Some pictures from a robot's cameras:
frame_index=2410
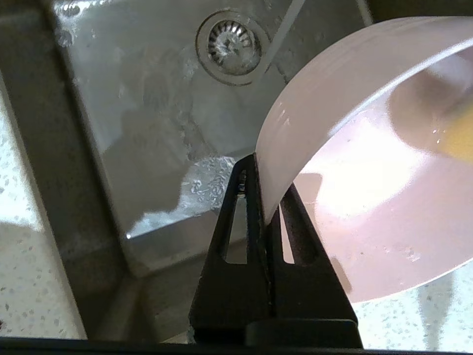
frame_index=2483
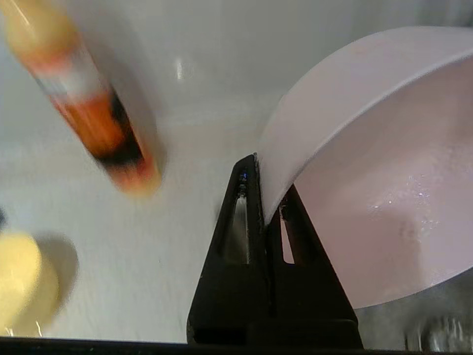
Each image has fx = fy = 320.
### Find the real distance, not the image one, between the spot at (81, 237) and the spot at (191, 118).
21 cm

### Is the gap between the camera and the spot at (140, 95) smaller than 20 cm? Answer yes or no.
no

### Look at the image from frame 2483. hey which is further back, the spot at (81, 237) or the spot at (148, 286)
the spot at (81, 237)

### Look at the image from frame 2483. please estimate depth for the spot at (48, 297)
31 cm

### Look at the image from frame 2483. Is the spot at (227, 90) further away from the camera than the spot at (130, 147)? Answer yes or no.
yes

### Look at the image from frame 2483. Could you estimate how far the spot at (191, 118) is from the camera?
46 cm

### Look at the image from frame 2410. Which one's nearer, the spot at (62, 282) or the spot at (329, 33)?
the spot at (62, 282)

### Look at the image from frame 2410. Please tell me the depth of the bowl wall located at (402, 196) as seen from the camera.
19 cm

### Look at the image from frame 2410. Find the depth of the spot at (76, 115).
41 cm

